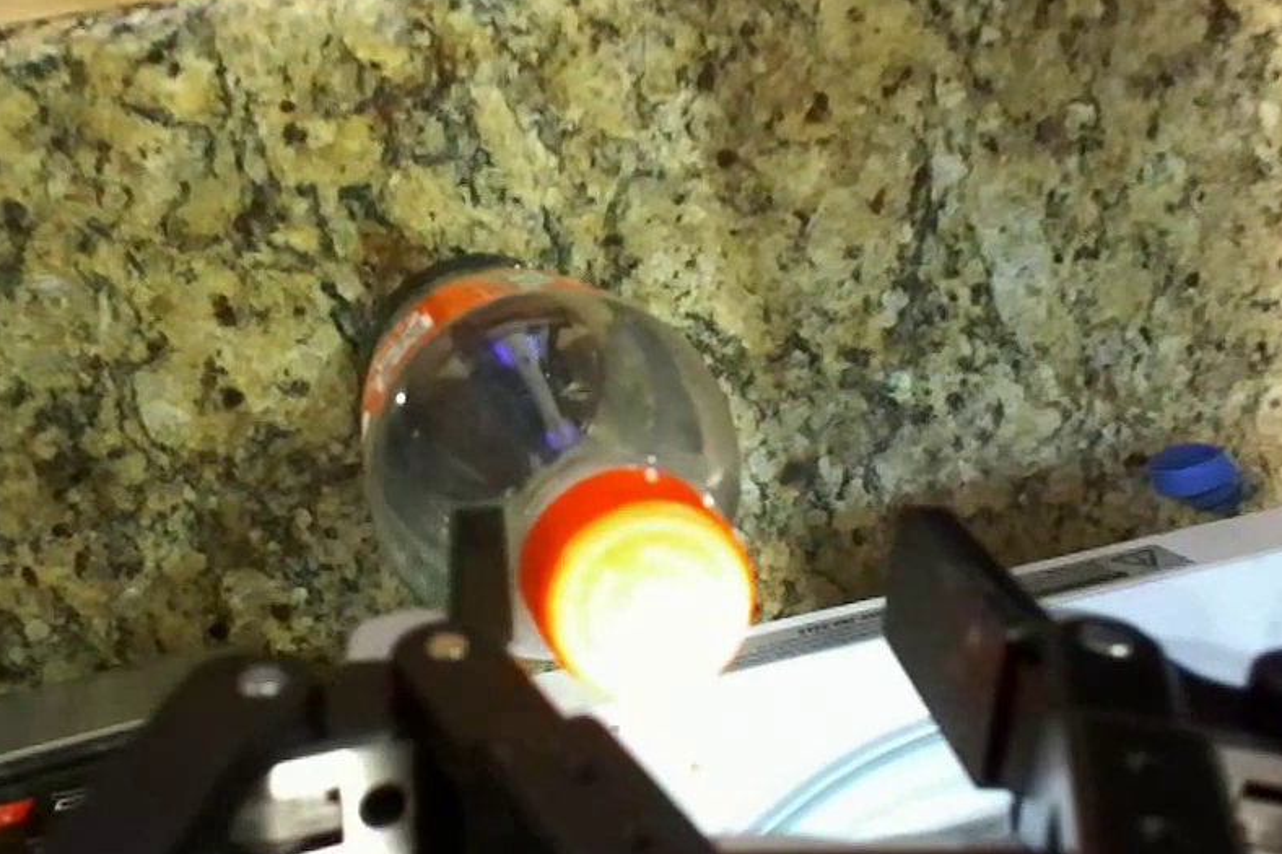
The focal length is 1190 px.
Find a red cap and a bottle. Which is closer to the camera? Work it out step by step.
Red cap: at (636, 581), depth ≈ 15.7 cm
Bottle: at (542, 402), depth ≈ 20.7 cm
Comparison: 15.7 < 20.7
Answer: red cap
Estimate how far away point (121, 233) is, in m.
0.349
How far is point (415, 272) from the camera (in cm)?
36.3
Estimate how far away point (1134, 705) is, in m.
0.115
